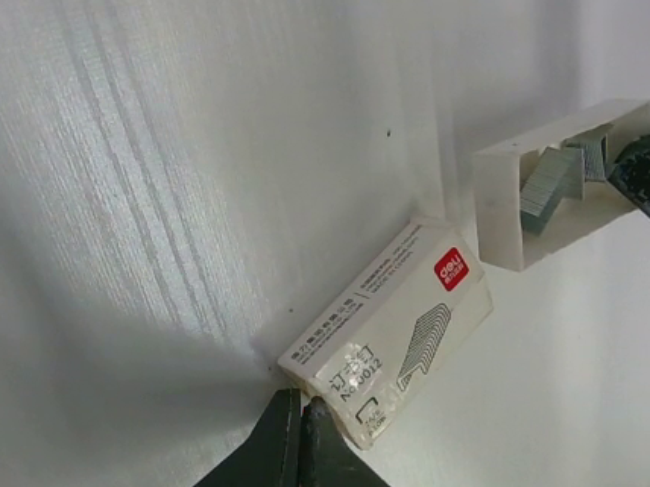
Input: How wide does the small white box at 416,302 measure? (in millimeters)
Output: Approximately 31 mm.
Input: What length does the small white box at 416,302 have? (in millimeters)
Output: Approximately 52 mm.
